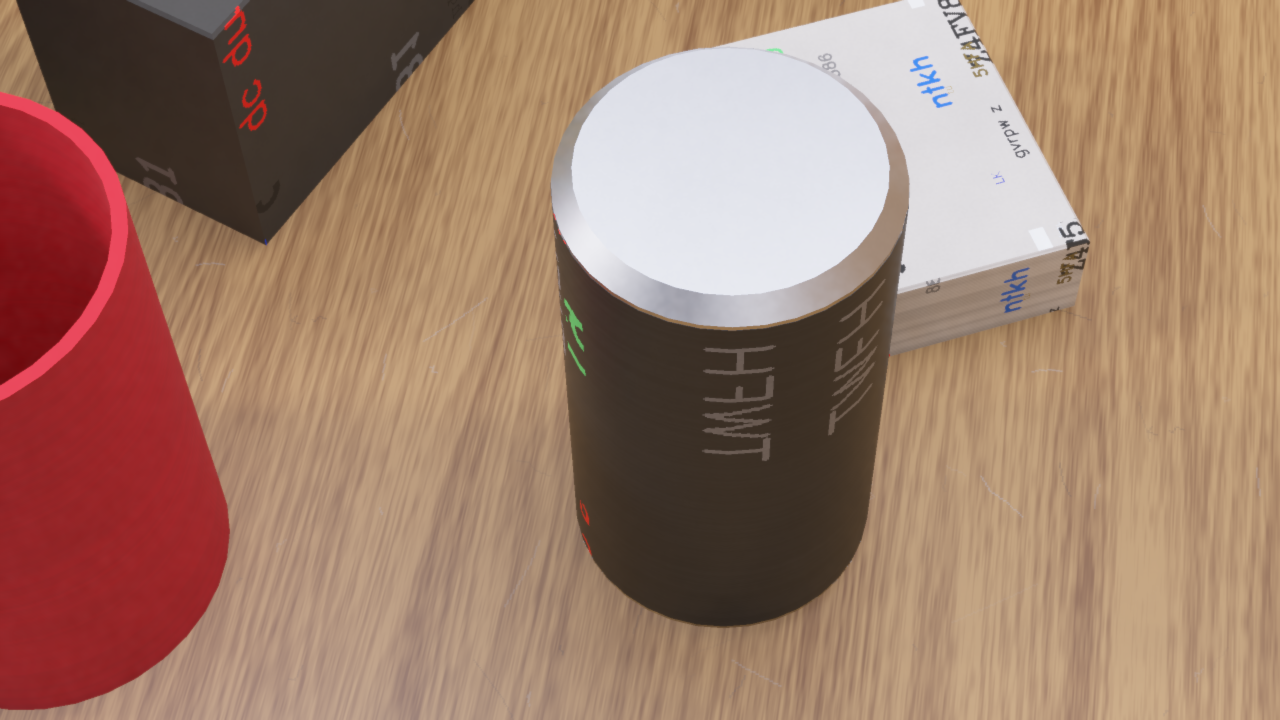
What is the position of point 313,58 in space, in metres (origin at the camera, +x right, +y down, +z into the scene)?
(-0.078, -0.072, 0.530)

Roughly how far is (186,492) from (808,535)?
130mm

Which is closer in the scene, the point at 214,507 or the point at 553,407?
the point at 214,507

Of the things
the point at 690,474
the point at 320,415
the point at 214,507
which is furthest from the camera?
the point at 320,415

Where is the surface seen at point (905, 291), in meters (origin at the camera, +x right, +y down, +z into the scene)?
(0.061, -0.016, 0.506)

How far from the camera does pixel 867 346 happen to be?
1.365ft

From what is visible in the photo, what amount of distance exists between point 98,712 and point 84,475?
0.08m

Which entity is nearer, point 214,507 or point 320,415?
point 214,507

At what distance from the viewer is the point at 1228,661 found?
18.96 inches

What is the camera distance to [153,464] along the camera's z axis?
443mm

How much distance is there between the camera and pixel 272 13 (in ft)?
1.66

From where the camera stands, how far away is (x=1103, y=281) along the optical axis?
53.9 cm

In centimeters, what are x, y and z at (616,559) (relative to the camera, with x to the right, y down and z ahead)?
(-0.5, 4.3, 47.8)

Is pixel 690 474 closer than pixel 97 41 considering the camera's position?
Yes

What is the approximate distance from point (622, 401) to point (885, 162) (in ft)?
0.22

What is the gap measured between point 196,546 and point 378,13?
14.9 cm

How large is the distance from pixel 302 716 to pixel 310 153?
14.7 centimetres

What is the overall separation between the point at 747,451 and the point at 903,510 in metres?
0.09

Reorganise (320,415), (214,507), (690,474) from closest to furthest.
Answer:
(690,474) → (214,507) → (320,415)

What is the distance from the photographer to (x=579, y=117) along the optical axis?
0.41 meters

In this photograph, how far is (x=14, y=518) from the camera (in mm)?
419

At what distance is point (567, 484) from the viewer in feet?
1.67

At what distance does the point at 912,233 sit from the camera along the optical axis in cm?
51.5
